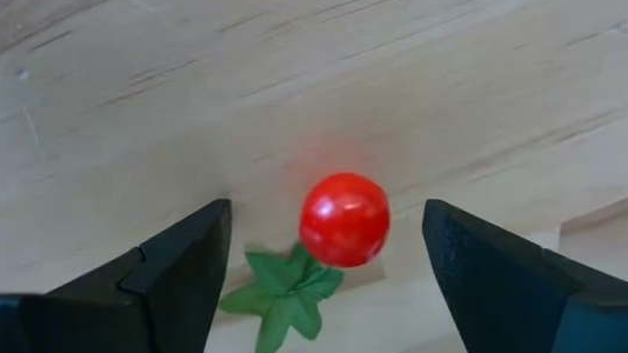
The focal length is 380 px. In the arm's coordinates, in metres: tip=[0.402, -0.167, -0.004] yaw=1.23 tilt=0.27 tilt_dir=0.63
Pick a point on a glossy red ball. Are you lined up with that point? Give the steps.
Glossy red ball: at (346, 220)
Where the gripper would land: (335, 219)
Gap right in the picture ≈ -0.001 m
Gap up in the picture ≈ 0.008 m
Picture right, in the arm's axes = (cos(yaw), sin(yaw)) = (cos(1.23), sin(1.23)) = (0.334, 0.942)
Picture up, in the arm's axes = (-sin(yaw), cos(yaw)) = (-0.942, 0.334)
Move = gap right × picture right + gap up × picture up = -0.001 × (0.334, 0.942) + 0.008 × (-0.942, 0.334) = (-0.008, 0.002) m
Goal = tip + move = (0.402, -0.167) + (-0.008, 0.002) = (0.394, -0.165) m
Distance to move = √((-0.008)² + 0.002²) = 0.008 m
Lined up (within 0.02 m)? 0.008 < 0.02, so yes
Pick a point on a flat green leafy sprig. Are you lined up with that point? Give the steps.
Flat green leafy sprig: at (282, 295)
Where the gripper would land: (335, 219)
Gap right in the picture ≈ -0.016 m
Gap up in the picture ≈ -0.031 m
Picture right, in the arm's axes = (cos(yaw), sin(yaw)) = (cos(1.23), sin(1.23)) = (0.334, 0.942)
Picture up, in the arm's axes = (-sin(yaw), cos(yaw)) = (-0.942, 0.334)
Move = gap right × picture right + gap up × picture up = -0.016 × (0.334, 0.942) + (-0.031) × (-0.942, 0.334) = (0.024, -0.025) m
Goal = tip + move = (0.402, -0.167) + (0.024, -0.025) = (0.426, -0.192) m
Distance to move = √(0.024² + (-0.025)²) = 0.035 m
Lined up (within 0.02 m)? 0.035 ≥ 0.02, so no
